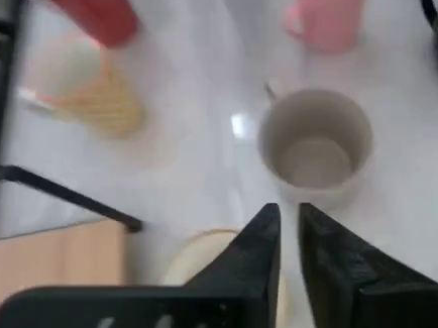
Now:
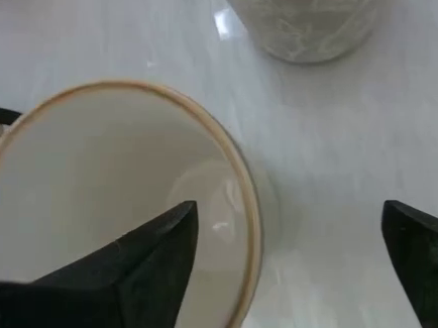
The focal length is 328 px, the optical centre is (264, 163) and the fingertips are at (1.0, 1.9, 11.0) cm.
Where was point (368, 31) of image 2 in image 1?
[350, 197]
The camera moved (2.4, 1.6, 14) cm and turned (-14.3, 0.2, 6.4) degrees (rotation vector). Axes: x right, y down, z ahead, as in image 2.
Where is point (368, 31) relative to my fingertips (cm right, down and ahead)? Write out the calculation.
Same point in image 1: (350, 197)
Lens distortion: small
With the camera's turn undone = (350, 197) rotated by (14.3, -0.2, -6.4) degrees = (348, 105)
Parallax in y = 105 − 31 = 74 px
Pixels from centre = 105 − 163 = -58 px
Depth = (focal length × move down − pixels from centre × move ahead) ÷ parallax = (328 × 1.6 − (-58) × 14) ÷ 74 = (524.8 − (-812)) ÷ 74 = 1336.8 ÷ 74 = 18.1 cm
Right of the camera = (x − centre x) × depth ÷ focal length = (368 − 264) × 18.1 ÷ 328 = 5.7 cm
Down from the camera = (y − centre y) × depth ÷ focal length = (31 − 163) × 18.1 ÷ 328 = -7.3 cm
Offset = (right, down, depth) − fingertips = (5.7, -7.3, 18.1) − (1.0, 1.9, 11.0) = (4.7, -9.2, 7.1) cm
Between the fingers? no
